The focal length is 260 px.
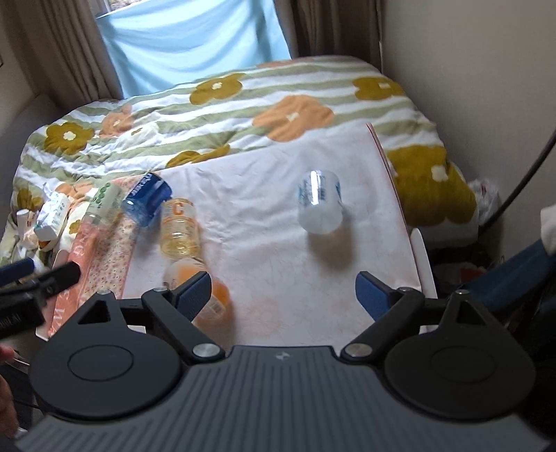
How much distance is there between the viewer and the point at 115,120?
1114 mm

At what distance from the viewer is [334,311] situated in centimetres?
29.7

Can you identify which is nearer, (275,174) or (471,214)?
(275,174)

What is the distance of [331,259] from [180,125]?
88.4cm

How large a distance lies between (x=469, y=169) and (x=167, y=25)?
1707 millimetres

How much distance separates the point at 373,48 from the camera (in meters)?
1.156

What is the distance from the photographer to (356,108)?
2.704 ft

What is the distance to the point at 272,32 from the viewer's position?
4.214ft

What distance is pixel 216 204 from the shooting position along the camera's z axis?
0.430 m

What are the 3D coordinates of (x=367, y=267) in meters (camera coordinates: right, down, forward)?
(0.113, 0.071, 0.323)

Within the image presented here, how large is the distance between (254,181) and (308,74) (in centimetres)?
83.4

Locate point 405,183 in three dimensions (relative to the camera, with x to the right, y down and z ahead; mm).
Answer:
(274, -66, 525)

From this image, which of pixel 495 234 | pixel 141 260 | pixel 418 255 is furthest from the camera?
pixel 495 234

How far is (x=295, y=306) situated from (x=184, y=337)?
0.870ft

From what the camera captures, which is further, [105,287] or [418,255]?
[105,287]

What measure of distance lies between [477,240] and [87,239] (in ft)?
3.716

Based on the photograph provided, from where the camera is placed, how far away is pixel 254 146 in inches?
30.86

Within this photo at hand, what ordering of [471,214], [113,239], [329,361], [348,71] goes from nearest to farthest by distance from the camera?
[329,361] → [113,239] → [471,214] → [348,71]

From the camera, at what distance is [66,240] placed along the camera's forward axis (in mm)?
664

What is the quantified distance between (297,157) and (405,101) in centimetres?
59.1

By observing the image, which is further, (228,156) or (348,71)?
(348,71)

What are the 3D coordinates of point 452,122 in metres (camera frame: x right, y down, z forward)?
(0.638, -0.341, 0.772)

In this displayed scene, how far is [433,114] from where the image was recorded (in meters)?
0.883
